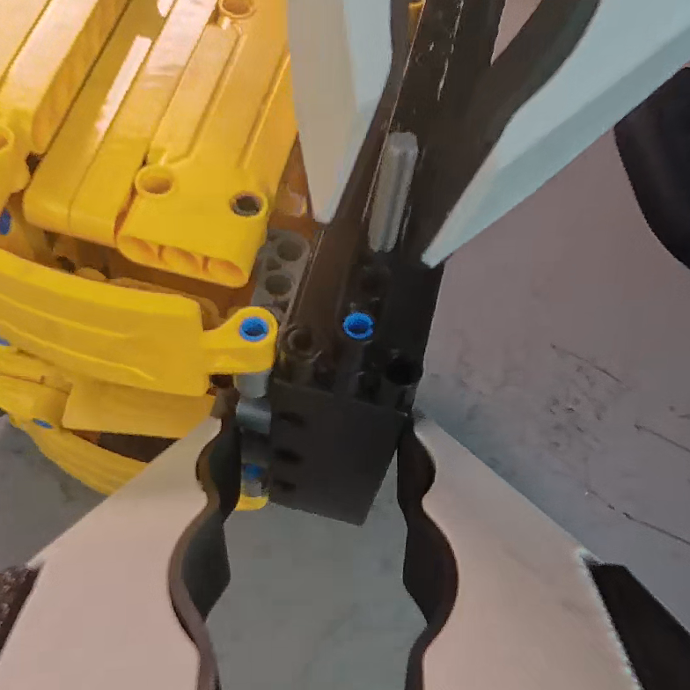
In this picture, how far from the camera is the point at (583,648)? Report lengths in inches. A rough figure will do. 3
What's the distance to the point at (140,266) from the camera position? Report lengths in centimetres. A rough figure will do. 14
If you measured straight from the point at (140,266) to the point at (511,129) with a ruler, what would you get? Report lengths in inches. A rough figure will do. 3
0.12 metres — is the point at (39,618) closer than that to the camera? yes
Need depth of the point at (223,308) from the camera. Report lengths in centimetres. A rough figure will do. 13
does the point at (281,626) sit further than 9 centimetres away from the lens yes
